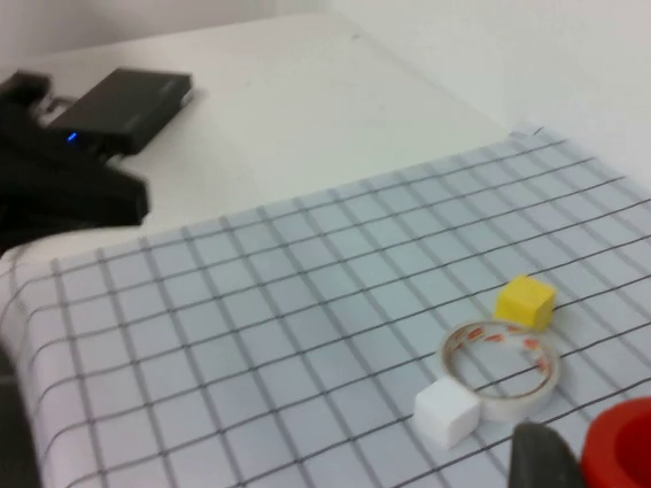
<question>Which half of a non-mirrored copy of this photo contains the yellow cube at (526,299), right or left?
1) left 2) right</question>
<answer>2</answer>
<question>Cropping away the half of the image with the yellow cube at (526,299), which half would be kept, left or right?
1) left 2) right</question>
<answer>1</answer>
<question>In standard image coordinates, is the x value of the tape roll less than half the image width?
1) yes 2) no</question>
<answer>2</answer>
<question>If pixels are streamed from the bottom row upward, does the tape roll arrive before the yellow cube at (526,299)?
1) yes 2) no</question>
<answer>1</answer>
